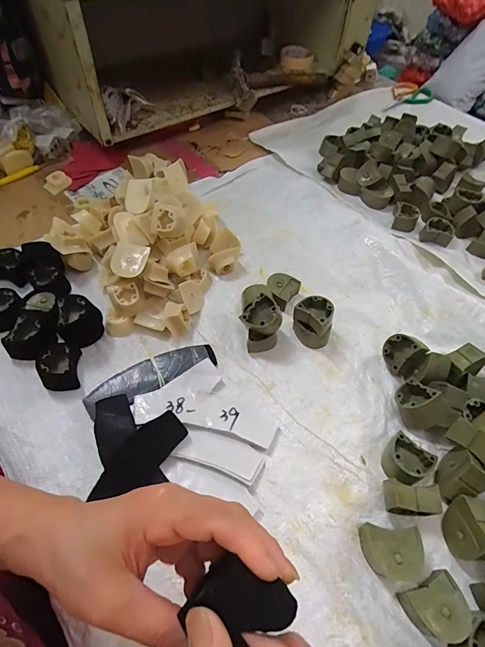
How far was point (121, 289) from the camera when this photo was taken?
464 millimetres

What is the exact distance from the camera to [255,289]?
0.48 m

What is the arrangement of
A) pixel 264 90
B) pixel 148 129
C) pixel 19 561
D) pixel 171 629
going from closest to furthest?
pixel 171 629 < pixel 19 561 < pixel 148 129 < pixel 264 90

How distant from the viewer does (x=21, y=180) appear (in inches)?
25.48

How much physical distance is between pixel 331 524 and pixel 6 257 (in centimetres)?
52.4

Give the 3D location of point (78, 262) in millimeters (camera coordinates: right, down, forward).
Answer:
(-235, -87, 513)

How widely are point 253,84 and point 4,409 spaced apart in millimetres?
774

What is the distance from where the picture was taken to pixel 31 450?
0.37 m

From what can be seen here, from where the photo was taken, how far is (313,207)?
638mm

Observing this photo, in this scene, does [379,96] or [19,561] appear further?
[379,96]

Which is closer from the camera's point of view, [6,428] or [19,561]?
[19,561]

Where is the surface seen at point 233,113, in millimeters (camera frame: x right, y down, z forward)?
(-21, -467, 796)

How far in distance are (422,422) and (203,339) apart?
272 millimetres

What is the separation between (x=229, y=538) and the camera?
0.19 metres

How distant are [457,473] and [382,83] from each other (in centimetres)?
101.3

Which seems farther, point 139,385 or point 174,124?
point 174,124

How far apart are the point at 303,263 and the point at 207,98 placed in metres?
0.45

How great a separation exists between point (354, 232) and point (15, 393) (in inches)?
20.89

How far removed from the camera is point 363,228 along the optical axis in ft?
1.93

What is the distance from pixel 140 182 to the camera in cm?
49.3

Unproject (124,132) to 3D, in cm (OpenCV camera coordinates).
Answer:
(-22.1, -35.8, 67.0)

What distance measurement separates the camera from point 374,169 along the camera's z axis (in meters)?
0.63

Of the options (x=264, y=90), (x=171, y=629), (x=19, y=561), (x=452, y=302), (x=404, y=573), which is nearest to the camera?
(x=171, y=629)
